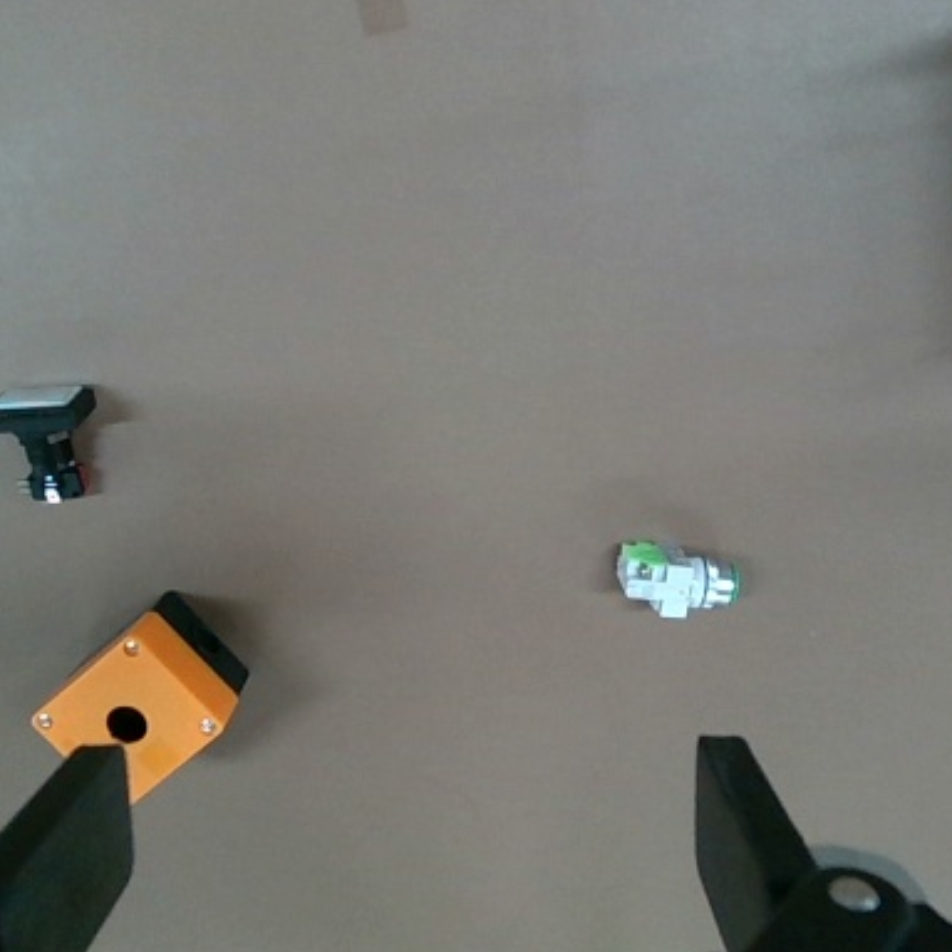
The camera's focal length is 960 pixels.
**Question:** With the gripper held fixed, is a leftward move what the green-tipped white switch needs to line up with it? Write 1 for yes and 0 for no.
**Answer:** 1

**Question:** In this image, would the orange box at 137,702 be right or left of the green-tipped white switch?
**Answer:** left

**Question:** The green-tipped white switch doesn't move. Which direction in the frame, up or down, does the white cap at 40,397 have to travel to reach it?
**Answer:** down

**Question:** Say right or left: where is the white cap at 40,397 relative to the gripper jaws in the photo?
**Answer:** left

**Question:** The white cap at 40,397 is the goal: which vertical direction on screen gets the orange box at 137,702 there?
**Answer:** up

